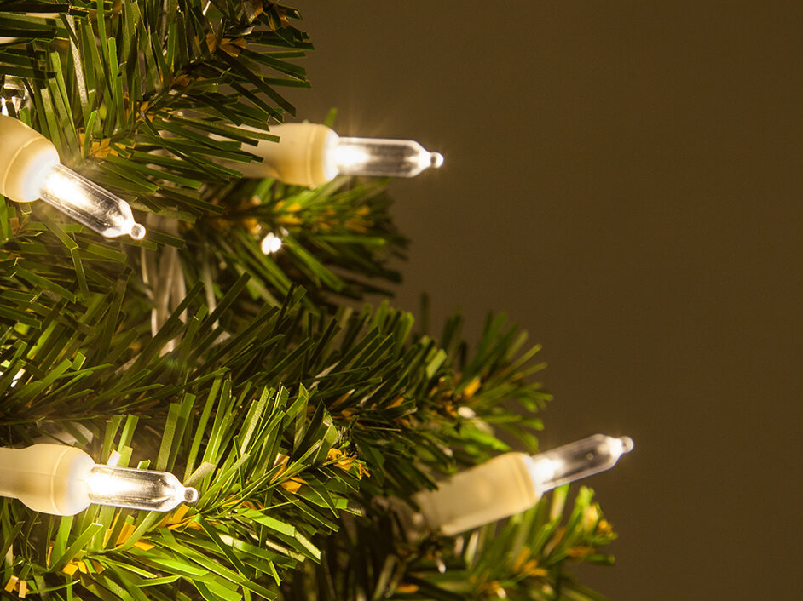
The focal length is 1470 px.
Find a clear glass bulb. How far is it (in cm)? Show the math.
Location: (137, 489)
Edges: (86, 482), (199, 495)
Apparent span = sqrt((199 - 86)^2 + (495 - 482)^2) = 114 px
Physical span ≈ 1.7 cm
Distance from the camera = focal length * physical span / apparent span = 1470 * 1.7 / 114 = 21.9 cm
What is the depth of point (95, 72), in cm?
23.6
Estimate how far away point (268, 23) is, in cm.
23.5
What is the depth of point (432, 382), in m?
0.291
